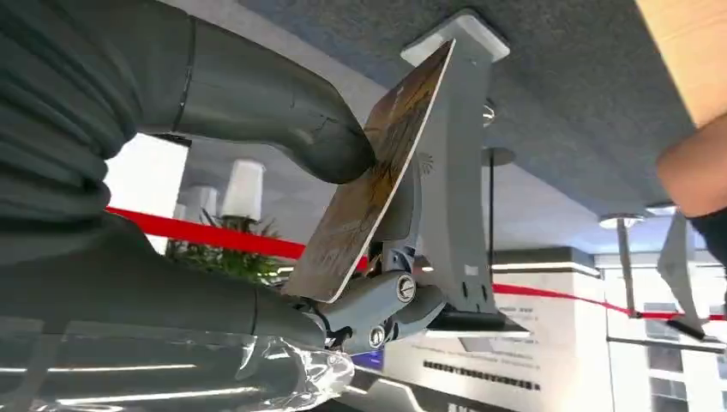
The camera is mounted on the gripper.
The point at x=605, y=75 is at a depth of 1.56m.
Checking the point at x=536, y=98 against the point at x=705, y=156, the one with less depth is the point at x=705, y=156.
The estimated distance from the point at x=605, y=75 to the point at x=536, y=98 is 0.29m.
